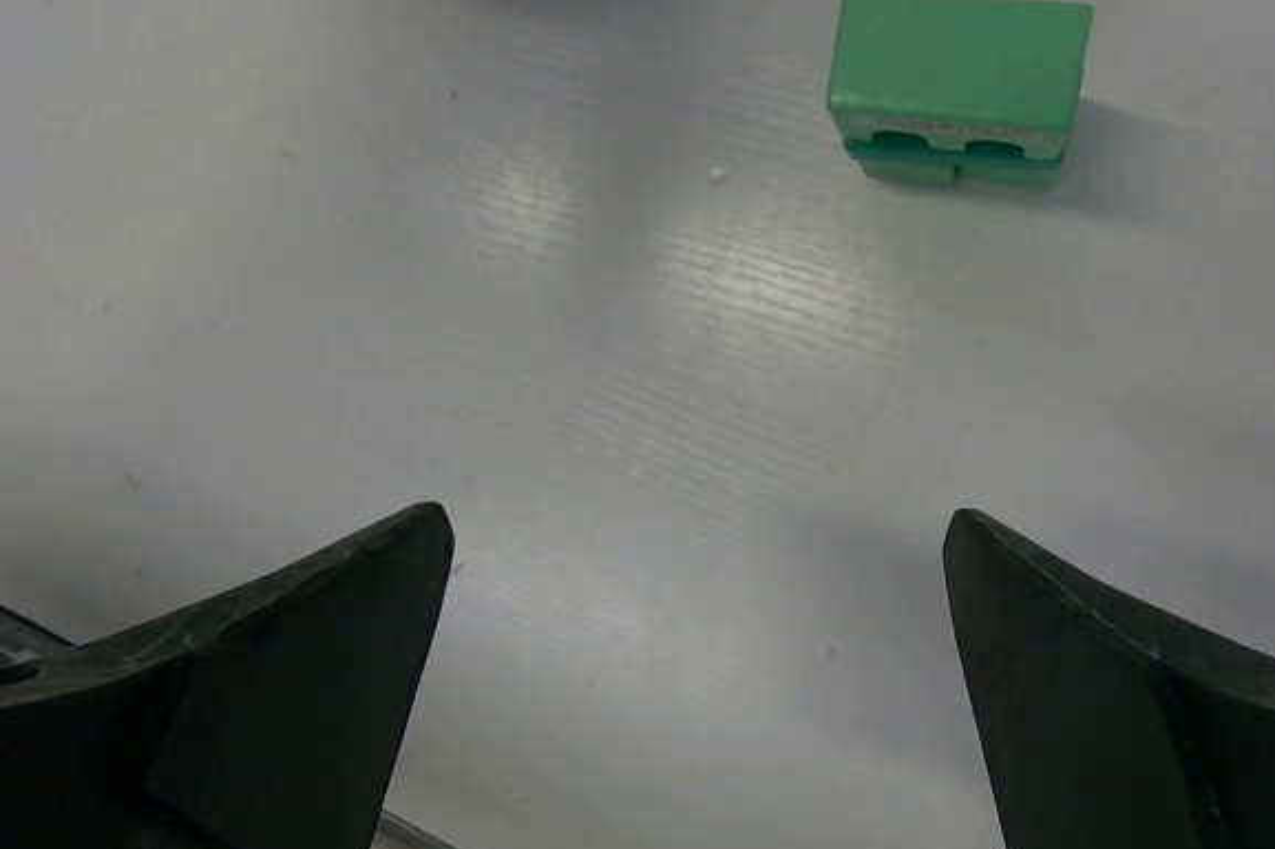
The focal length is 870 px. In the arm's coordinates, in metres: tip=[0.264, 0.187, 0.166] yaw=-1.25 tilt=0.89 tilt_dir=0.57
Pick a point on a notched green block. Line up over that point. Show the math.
Notched green block: pixel (940, 78)
Spot straight below the gripper: (842, 463)
Error right in the picture ≈ 0.036 m
Error up in the picture ≈ 0.100 m
Picture right, in the arm's axes = (cos(yaw), sin(yaw)) = (cos(-1.25), sin(-1.25)) = (0.315, -0.949)
Picture up, in the arm's axes = (-sin(yaw), cos(yaw)) = (0.949, 0.315)
Move = error right × picture right + error up × picture up = 0.036 × (0.315, -0.949) + 0.100 × (0.949, 0.315) = (0.106, -0.003) m
Goal = tip + move = (0.264, 0.187) + (0.106, -0.003) = (0.370, 0.184) m
Length of the move = √(0.106² + (-0.003)²) = 0.106 m
Lined up to begin with (within 0.02 m)? 0.106 ≥ 0.02, so no
